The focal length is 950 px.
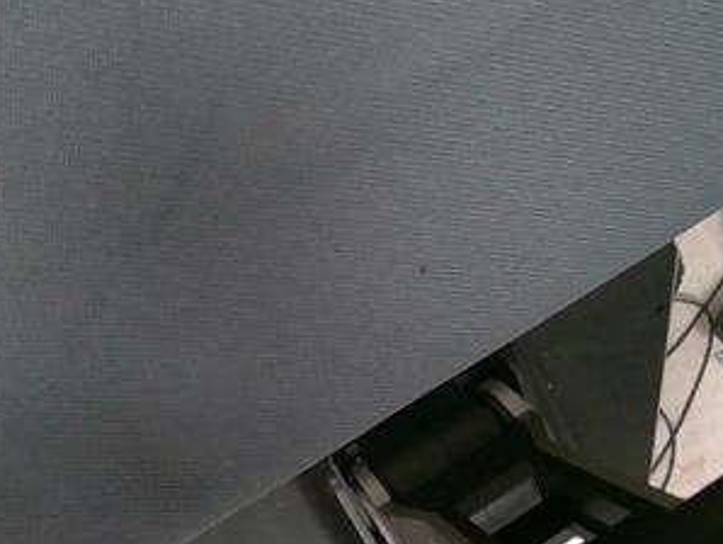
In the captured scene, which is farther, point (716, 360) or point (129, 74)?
point (716, 360)

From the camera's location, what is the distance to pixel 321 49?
0.582 feet

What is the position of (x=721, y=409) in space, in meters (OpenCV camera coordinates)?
(0.543, 0.209, 1.453)

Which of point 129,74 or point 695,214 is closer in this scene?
point 129,74

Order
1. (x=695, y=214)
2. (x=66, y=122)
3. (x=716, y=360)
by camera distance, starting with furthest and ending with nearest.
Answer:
(x=716, y=360)
(x=695, y=214)
(x=66, y=122)

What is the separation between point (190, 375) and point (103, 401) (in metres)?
0.018

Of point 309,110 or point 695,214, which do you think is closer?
point 309,110

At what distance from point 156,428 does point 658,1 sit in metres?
0.131

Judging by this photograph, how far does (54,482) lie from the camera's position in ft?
0.583

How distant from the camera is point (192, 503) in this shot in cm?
18.9

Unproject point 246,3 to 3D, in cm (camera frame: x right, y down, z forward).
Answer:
(-2.1, -4.7, 17.1)

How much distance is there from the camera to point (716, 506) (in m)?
0.492

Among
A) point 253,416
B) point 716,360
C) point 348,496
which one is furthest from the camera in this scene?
point 716,360

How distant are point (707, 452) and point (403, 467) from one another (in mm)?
813

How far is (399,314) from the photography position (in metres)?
0.195

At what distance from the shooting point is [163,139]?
17.1cm

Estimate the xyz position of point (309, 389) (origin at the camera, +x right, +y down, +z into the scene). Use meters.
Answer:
(-0.011, 0.024, 0.192)

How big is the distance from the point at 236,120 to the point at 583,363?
77.7cm

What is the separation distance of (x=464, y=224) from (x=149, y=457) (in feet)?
0.259

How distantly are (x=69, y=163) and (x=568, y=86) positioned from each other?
99 mm

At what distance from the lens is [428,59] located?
0.606ft

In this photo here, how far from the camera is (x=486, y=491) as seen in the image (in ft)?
2.530

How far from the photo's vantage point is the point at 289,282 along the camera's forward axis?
0.185m
